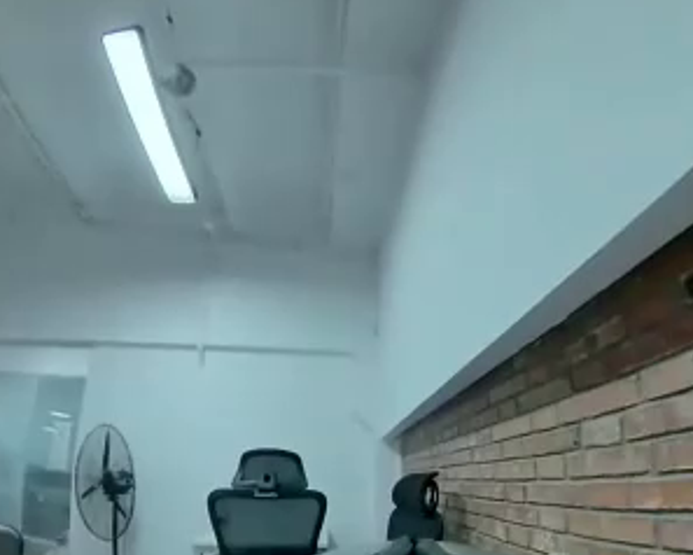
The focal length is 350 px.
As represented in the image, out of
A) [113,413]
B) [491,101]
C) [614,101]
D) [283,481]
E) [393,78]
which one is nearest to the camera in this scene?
[614,101]

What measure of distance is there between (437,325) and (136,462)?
2.566m

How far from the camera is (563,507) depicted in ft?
1.741

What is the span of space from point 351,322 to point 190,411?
147.9cm

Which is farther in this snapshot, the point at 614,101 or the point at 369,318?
the point at 369,318

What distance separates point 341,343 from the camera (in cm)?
289.3

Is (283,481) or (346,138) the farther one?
(346,138)

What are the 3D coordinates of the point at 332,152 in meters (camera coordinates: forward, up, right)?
(2.445, 0.840, -0.106)

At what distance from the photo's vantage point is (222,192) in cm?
295.4

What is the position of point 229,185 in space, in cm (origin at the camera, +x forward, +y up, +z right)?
(287.9, 74.0, -92.1)

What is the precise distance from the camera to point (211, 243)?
11.157 ft

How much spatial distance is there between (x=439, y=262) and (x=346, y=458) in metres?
1.838

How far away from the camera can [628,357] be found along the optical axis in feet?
1.512

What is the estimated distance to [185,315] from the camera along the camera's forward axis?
9.853 feet

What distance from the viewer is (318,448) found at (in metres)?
2.434

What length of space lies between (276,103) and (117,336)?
2.250 meters

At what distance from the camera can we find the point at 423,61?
183.0cm

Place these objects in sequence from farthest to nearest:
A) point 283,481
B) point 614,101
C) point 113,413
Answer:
point 113,413 → point 283,481 → point 614,101

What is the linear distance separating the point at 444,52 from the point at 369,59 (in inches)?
19.90

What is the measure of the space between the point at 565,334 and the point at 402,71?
1767mm

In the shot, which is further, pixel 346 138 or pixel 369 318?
pixel 369 318

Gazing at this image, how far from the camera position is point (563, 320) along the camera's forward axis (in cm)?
67.2

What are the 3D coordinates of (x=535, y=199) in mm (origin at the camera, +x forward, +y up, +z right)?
(611, 161, 343)
